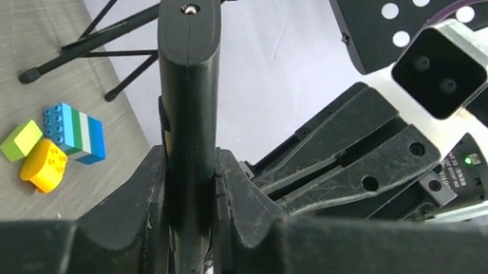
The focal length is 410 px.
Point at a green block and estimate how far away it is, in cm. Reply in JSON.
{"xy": [20, 142], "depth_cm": 48.4}
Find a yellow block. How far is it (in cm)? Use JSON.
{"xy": [46, 161], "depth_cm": 49.4}
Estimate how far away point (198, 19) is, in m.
0.090
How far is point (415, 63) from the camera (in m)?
0.230
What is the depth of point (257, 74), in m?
0.843
